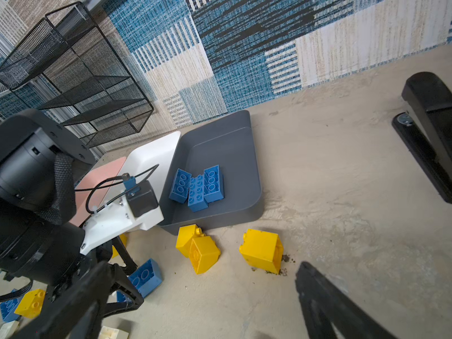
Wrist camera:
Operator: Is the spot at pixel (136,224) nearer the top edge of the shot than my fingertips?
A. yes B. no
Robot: A
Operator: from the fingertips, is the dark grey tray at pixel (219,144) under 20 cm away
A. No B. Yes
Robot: A
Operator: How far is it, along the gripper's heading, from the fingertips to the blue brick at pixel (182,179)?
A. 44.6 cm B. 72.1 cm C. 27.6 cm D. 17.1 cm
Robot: C
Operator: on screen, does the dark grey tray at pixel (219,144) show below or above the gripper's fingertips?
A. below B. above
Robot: B
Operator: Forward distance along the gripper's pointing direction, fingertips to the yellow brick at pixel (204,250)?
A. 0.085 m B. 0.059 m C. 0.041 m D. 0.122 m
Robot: D
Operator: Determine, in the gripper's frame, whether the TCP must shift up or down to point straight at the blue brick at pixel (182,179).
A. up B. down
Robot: B
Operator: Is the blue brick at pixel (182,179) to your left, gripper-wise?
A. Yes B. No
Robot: A
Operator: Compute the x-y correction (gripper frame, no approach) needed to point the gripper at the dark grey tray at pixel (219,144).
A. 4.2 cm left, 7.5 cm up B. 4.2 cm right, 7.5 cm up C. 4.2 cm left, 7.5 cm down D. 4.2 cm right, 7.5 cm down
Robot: D
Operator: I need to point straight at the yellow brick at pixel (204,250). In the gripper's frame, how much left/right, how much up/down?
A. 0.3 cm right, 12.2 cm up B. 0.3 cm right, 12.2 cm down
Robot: B
